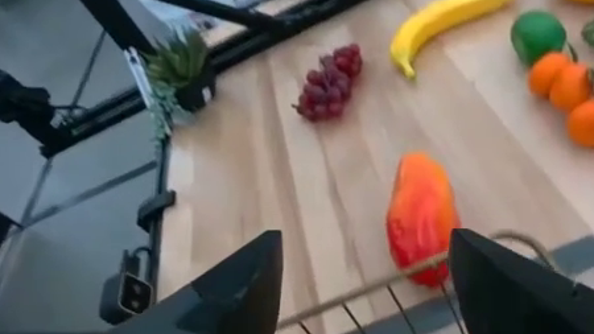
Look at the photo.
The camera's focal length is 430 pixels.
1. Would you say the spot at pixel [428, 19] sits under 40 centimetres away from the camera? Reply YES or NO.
NO
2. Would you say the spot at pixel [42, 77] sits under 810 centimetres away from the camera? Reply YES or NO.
YES
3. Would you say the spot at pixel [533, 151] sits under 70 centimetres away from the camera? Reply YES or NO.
YES
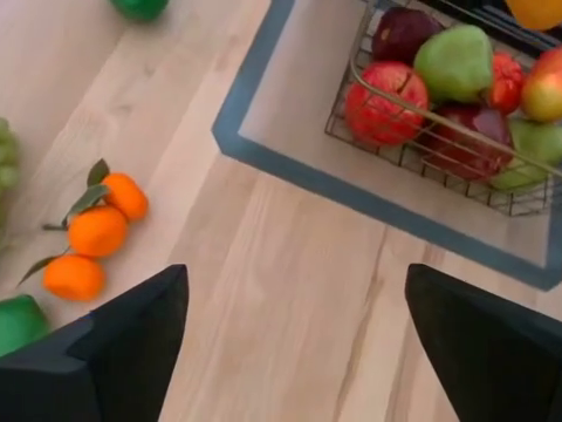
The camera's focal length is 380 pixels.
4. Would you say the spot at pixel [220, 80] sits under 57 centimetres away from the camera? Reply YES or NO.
YES
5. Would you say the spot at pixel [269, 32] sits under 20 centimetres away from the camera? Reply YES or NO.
NO
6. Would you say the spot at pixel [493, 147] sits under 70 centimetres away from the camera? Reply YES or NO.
YES
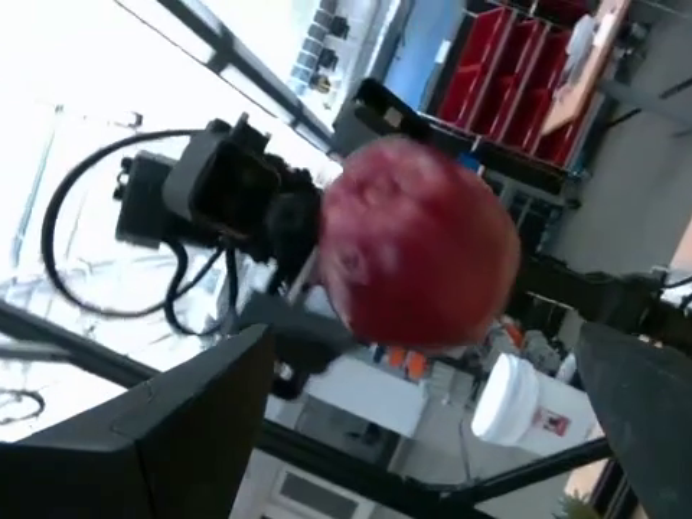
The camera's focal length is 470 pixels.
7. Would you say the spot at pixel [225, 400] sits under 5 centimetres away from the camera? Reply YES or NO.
NO
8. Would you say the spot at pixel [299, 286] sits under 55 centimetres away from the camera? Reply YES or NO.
YES
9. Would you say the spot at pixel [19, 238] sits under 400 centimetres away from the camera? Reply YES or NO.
YES
